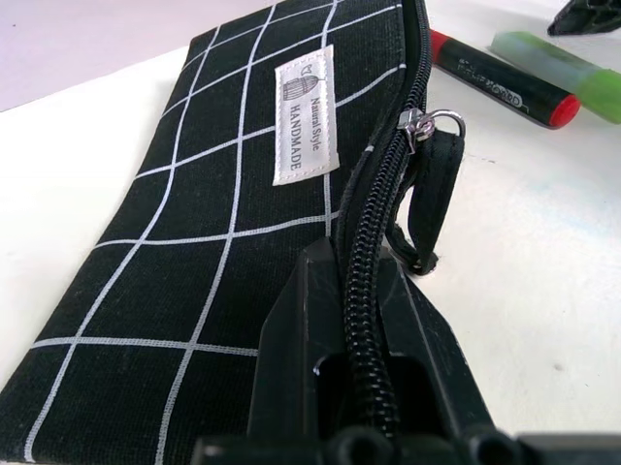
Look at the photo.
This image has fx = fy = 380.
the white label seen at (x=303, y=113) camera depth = 14.1cm.
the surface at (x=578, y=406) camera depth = 11.4cm.
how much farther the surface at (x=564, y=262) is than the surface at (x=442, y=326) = 8.5cm.
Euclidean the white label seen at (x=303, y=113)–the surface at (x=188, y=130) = 6.6cm.
